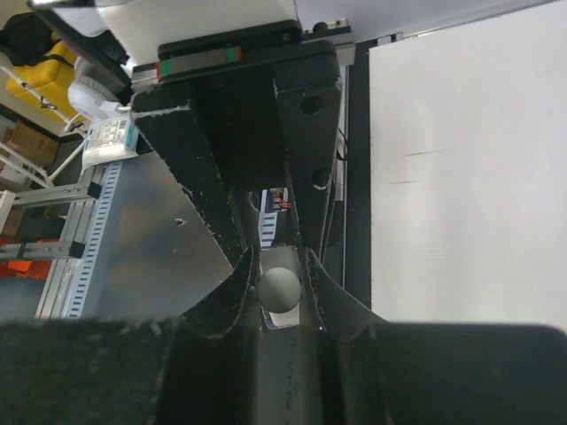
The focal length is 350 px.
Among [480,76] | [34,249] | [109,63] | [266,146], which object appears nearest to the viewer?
[266,146]

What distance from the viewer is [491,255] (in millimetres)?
386

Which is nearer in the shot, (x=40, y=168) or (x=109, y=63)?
(x=109, y=63)

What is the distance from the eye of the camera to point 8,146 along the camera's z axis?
2.14m

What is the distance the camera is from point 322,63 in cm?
10.8

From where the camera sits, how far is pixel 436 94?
48.7cm

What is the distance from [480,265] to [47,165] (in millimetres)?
2690

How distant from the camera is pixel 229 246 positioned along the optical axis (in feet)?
0.51

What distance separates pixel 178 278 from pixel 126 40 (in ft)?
1.54

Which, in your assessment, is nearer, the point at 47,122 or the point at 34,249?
the point at 34,249

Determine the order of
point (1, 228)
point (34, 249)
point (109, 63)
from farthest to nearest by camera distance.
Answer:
1. point (1, 228)
2. point (34, 249)
3. point (109, 63)

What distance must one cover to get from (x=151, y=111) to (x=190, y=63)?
2.0 cm

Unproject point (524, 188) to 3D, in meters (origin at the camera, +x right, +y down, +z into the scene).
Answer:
(0.279, -0.034, 0.398)

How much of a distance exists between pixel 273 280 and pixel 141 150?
628 millimetres

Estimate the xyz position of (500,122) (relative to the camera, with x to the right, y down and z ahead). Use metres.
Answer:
(0.275, -0.120, 0.436)

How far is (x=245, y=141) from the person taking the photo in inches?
5.72

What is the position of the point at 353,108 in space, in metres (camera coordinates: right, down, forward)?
(0.106, -0.169, 0.536)

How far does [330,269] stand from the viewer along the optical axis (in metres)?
0.45

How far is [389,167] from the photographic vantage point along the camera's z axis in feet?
1.56

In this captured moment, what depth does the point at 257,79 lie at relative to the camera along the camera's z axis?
0.12 metres

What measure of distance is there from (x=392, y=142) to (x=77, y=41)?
0.41 meters

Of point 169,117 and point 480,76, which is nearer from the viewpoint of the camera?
point 169,117

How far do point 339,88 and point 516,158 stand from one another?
1.319 feet
